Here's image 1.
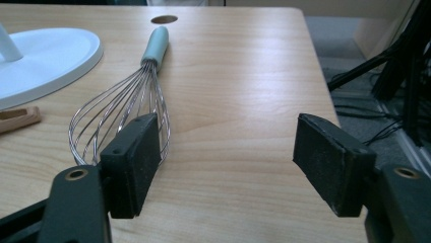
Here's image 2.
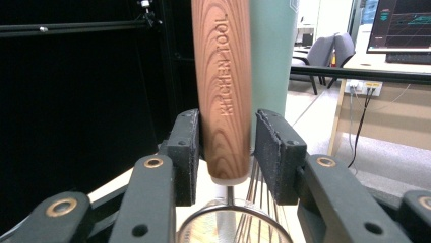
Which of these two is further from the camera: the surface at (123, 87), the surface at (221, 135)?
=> The surface at (123, 87)
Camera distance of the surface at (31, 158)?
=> 946 mm
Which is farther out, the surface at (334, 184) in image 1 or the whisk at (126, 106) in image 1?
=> The whisk at (126, 106) in image 1
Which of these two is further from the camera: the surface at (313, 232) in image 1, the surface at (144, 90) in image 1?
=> The surface at (144, 90) in image 1
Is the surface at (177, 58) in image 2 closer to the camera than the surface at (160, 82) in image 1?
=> No
